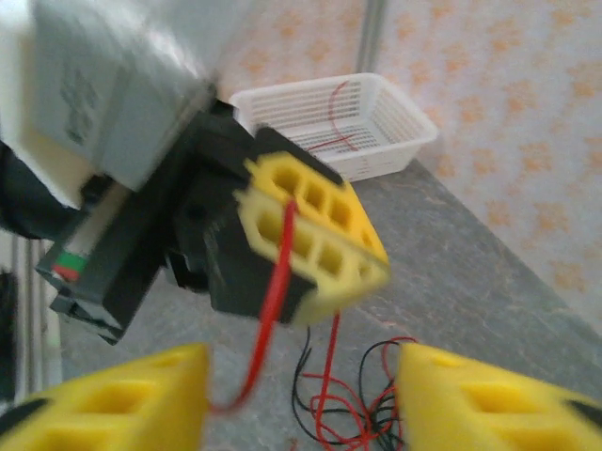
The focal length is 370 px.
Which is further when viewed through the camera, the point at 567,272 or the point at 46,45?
the point at 567,272

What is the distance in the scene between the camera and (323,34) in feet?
2.454

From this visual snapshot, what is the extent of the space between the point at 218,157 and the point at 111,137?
42mm

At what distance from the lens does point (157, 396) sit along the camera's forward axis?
0.215ft

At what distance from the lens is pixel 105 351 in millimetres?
485

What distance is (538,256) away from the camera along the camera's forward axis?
594 millimetres

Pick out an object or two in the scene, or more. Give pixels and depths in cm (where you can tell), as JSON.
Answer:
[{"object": "label", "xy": [80, 80], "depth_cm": 6.6}, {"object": "red cable", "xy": [273, 311]}]

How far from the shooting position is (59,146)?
88mm

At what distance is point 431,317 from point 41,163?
0.542 metres

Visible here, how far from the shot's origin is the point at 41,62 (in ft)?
0.212

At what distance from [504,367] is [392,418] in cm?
18.3

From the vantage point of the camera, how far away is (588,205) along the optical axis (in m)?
0.503

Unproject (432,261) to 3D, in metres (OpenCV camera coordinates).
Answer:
(0.212, 0.065, 0.611)

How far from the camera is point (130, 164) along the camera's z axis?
8.4cm

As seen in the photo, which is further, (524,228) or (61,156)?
(524,228)

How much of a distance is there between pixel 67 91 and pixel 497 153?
0.659 m

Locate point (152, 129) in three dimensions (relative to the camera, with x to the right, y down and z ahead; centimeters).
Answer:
(-3.0, -1.8, 7.2)

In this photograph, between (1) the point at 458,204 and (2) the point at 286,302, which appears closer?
(2) the point at 286,302
